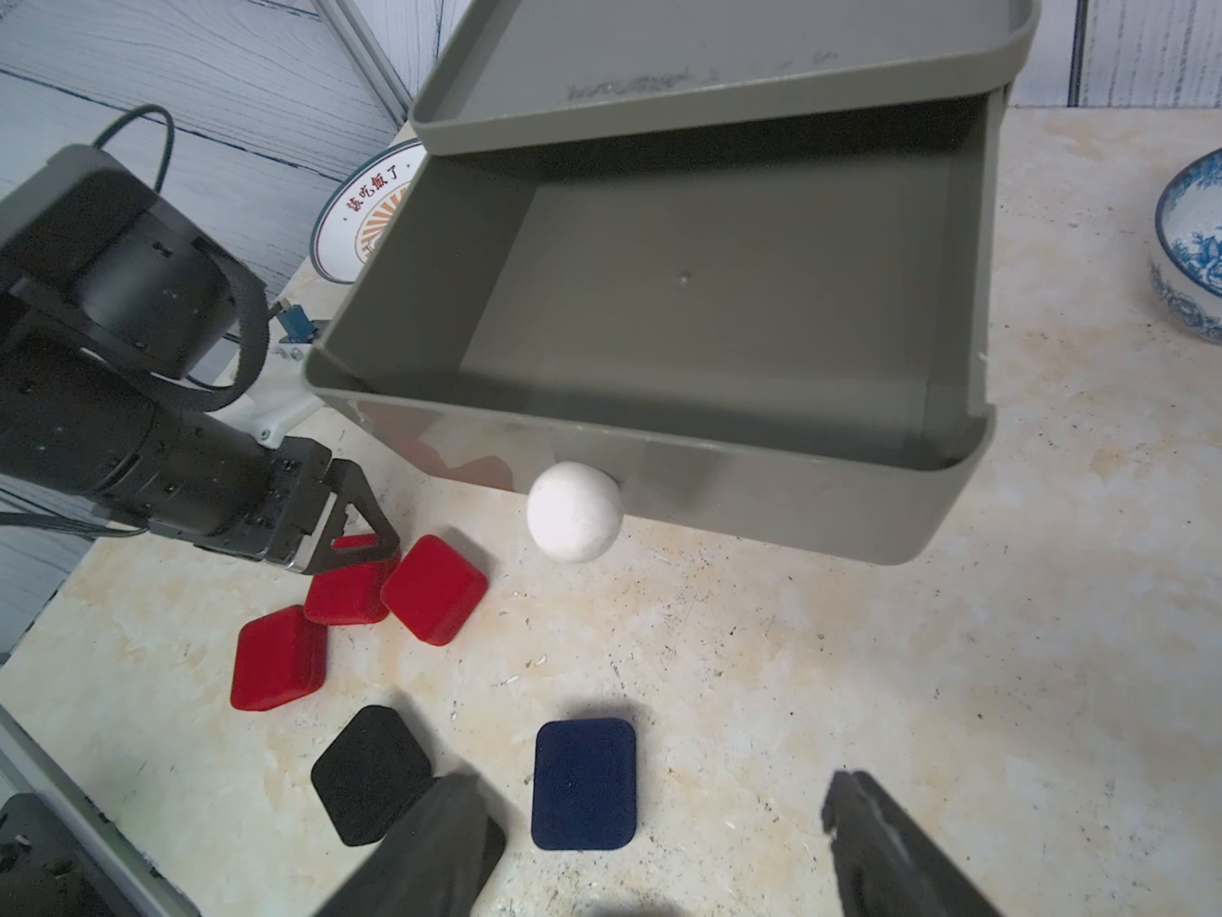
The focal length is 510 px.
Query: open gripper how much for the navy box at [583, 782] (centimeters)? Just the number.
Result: 6
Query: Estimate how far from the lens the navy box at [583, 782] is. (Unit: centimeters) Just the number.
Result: 26
